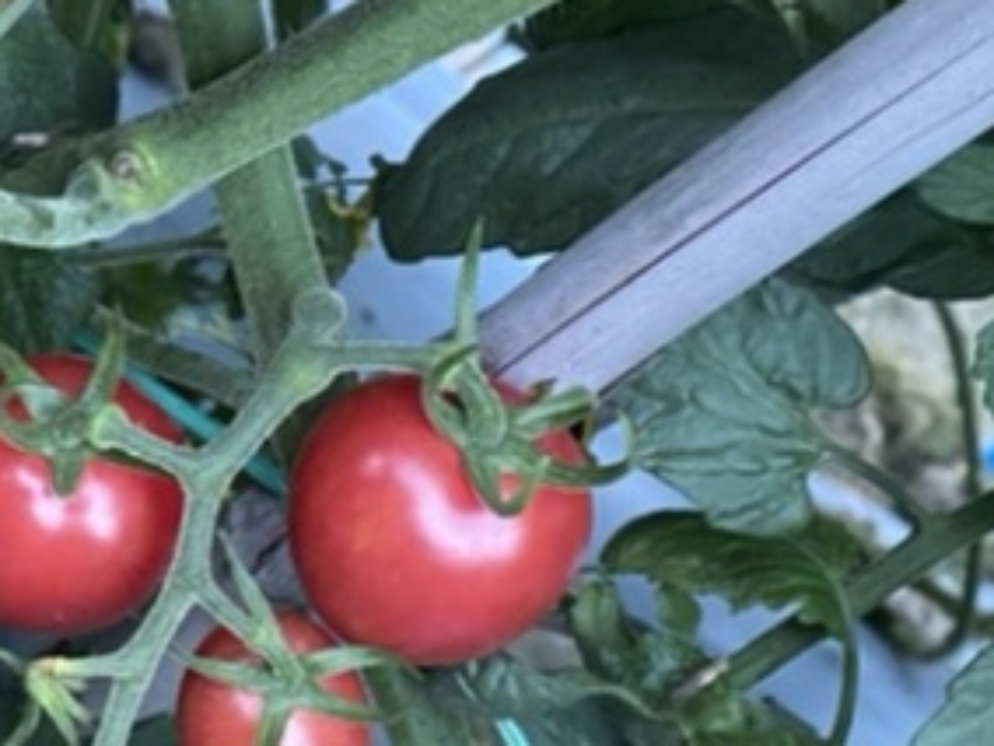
How far into the scene is the green leaf at 575,134, counting from the camera?
roughly 37.7 centimetres
